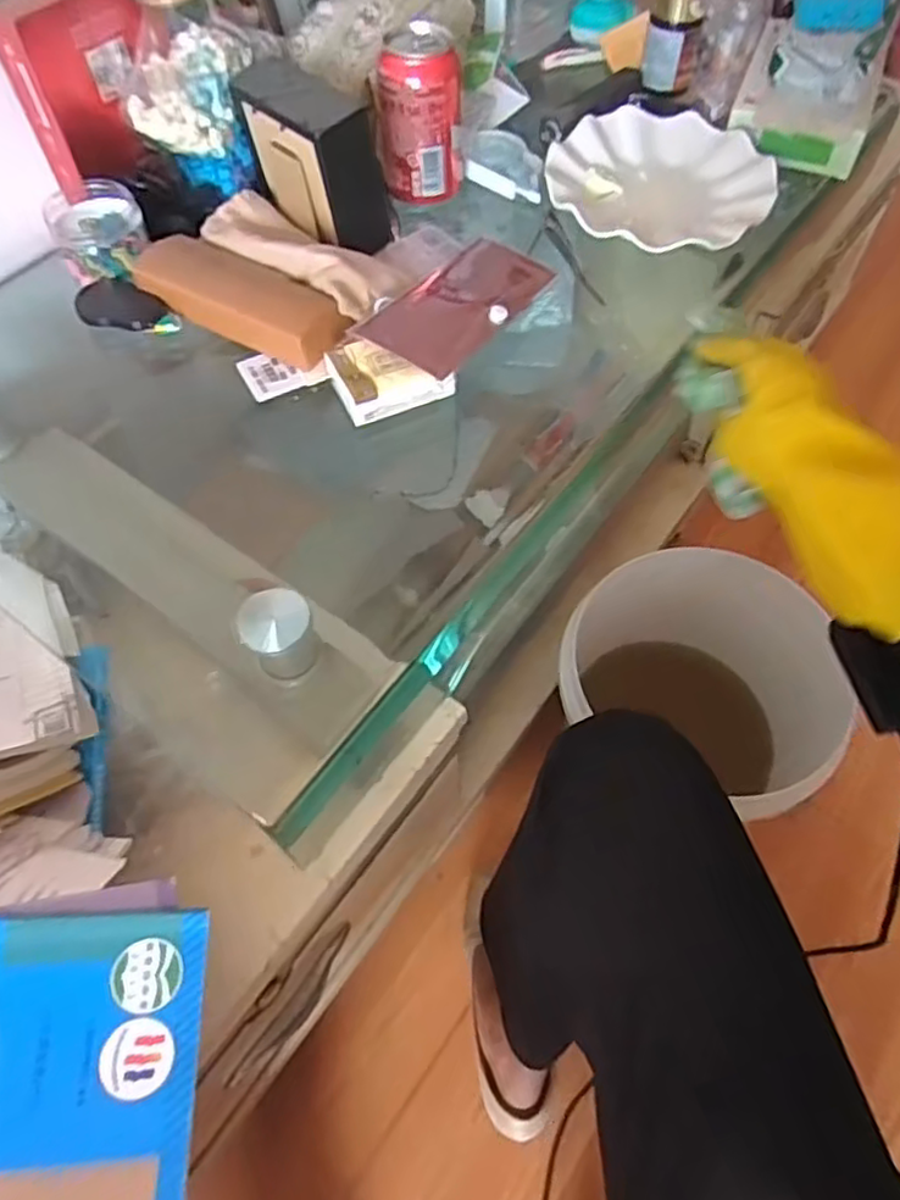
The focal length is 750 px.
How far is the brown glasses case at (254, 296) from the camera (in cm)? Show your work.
Edges: (139, 254), (336, 343)
Real size ≈ 15.8 cm
Apparent size = sqrt((336 - 139)^2 + (343 - 254)^2) = 216 px
Depth = focal length * real size / apparent size = 750 * 15.8 / 216 = 54.9 cm
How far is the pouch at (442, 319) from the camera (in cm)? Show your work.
Edges: (354, 334), (553, 273)
Real size ≈ 14.7 cm
Apparent size = sqrt((553 - 354)^2 + (334 - 273)^2) = 208 px
Depth = focal length * real size / apparent size = 750 * 14.7 / 208 = 53.0 cm
